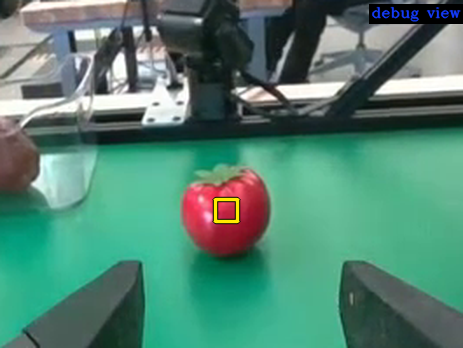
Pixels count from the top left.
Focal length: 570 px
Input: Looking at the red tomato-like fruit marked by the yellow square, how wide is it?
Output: 2.6 inches
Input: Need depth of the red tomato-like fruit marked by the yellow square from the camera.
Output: 16.3 inches
